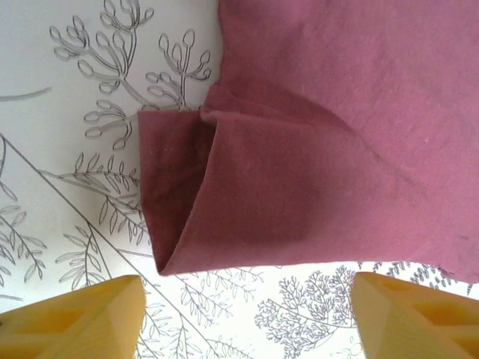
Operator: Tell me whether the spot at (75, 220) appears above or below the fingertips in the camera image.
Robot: above
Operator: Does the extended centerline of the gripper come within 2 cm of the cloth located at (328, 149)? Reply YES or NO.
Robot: NO
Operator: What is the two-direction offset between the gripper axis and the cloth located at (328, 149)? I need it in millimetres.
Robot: right: 33 mm and up: 32 mm
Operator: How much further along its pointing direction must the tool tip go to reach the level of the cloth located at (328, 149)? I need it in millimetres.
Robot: 42 mm
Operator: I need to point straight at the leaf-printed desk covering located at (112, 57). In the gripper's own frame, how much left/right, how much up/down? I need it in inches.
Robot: left: 1.9 in and up: 2.6 in
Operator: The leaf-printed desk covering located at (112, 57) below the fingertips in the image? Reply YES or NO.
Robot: NO
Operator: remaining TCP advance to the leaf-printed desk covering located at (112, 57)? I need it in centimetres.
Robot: 4.0 cm
